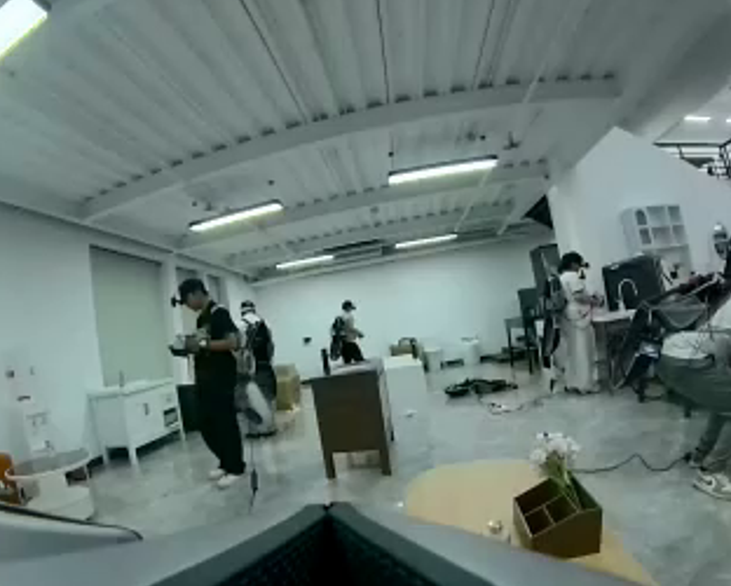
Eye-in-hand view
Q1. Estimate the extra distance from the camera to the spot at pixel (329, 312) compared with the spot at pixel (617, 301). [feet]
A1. 6.4 ft

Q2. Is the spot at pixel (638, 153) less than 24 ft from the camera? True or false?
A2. true

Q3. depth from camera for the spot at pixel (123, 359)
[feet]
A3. 12.0 ft

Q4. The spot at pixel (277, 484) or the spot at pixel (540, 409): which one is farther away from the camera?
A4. the spot at pixel (540, 409)

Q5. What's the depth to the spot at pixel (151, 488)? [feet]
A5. 7.4 ft

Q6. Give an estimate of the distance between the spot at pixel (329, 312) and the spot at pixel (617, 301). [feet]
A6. 12.5 ft

